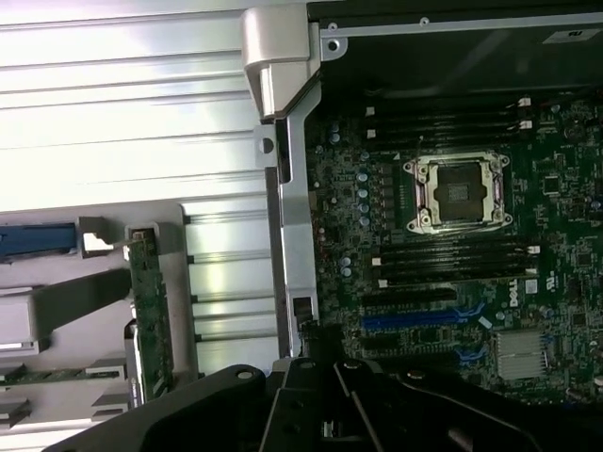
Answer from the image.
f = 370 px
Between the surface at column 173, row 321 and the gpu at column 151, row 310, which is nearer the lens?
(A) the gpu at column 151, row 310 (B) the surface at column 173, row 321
A
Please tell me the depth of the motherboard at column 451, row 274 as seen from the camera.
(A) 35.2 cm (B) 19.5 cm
A
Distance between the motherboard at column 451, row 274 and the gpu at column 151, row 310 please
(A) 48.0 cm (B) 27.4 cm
B
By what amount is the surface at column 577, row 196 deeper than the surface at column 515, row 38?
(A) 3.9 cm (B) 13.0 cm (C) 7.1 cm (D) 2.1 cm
B
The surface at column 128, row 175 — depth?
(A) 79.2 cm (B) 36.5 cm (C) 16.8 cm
B
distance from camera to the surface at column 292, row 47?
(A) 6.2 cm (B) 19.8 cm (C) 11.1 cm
B
